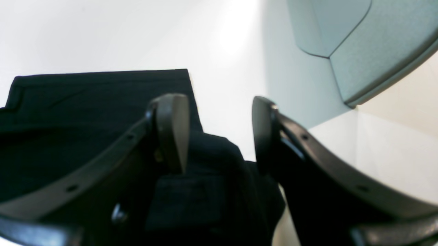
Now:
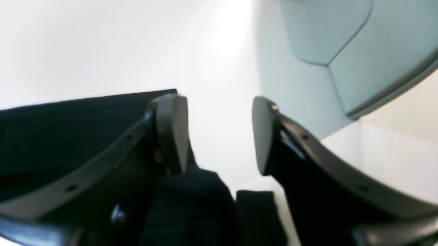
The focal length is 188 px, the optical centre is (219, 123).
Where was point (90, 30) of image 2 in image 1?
[104, 11]
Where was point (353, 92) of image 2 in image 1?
[352, 82]
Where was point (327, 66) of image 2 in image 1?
[328, 58]
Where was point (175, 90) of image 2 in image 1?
[186, 71]
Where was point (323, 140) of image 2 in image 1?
[321, 124]
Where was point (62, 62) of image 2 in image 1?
[77, 38]
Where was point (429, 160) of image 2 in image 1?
[419, 149]
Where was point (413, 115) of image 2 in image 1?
[406, 109]
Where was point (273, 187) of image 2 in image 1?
hidden
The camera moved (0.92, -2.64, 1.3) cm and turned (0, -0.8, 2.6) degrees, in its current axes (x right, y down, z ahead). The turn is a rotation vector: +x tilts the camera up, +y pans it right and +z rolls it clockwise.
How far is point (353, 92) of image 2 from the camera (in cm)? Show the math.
Same point in image 1: (352, 82)
Lens distortion: small
With the camera's turn undone = (352, 82) rotated by (0, 0.8, -2.6) degrees = (354, 75)
Disparity in y = 75 - 92 = -17 px
Pixels from centre = 75 - 123 = -48 px
Depth = (focal length × move down - pixels from centre × move ahead) / disparity = (188 × (-2.64) - (-48) × 1.3) / (-17) = (-496.32 - (-62.4)) / (-17) = -433.92 / (-17) = 25.5 cm
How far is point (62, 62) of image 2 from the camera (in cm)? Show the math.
Same point in image 1: (77, 38)
Lens distortion: small
With the camera's turn undone = (77, 38) rotated by (0, 0.8, -2.6) degrees = (77, 45)
Disparity in y = 45 - 62 = -17 px
Pixels from centre = 45 - 123 = -78 px
Depth = (focal length × move down - pixels from centre × move ahead) / disparity = (188 × (-2.64) - (-78) × 1.3) / (-17) = (-496.32 - (-101.4)) / (-17) = -394.92 / (-17) = 23.2 cm
